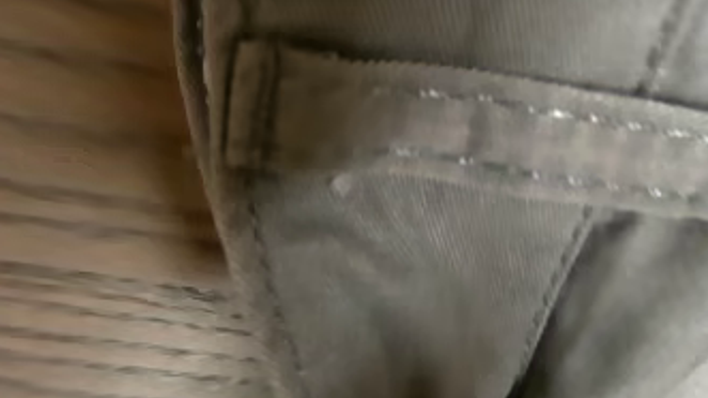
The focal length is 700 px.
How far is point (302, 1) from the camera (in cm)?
7.9
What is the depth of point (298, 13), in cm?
7.9
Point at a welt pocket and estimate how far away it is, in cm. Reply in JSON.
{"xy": [537, 140], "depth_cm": 8.7}
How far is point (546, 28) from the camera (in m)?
0.082
